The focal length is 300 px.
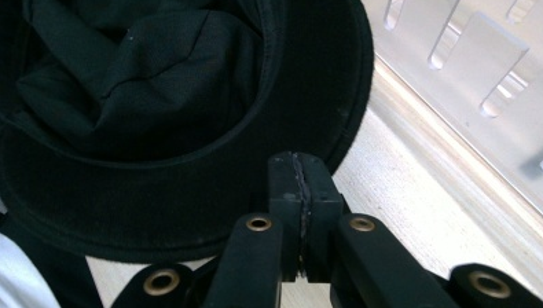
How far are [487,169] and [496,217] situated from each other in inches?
1.15

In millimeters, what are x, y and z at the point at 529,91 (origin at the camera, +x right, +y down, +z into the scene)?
(147, -36, 172)

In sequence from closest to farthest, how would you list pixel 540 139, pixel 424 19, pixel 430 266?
1. pixel 430 266
2. pixel 540 139
3. pixel 424 19

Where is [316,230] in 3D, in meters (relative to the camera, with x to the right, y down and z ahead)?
(0.012, 0.020, 0.078)

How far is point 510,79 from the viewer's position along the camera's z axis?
17.6 cm

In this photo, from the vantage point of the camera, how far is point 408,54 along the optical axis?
216mm

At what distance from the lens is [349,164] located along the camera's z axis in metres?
0.184

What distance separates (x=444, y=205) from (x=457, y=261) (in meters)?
0.031

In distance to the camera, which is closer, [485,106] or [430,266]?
[430,266]

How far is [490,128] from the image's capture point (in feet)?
0.616

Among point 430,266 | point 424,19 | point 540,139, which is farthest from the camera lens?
point 424,19

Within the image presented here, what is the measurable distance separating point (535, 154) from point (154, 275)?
21.6 cm

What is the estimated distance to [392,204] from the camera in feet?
0.566

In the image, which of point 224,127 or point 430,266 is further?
point 224,127

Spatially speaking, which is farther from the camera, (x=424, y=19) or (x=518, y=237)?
(x=424, y=19)

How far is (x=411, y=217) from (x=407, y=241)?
0.014 meters

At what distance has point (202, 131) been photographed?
0.641 ft

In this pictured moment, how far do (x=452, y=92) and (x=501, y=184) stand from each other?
0.213 ft

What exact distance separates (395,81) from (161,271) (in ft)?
0.650

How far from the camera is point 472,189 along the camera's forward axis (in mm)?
175

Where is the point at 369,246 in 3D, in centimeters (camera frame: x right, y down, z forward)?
(2.0, 2.0, 6.3)

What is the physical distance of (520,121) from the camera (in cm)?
18.3

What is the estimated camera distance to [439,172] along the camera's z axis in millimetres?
180
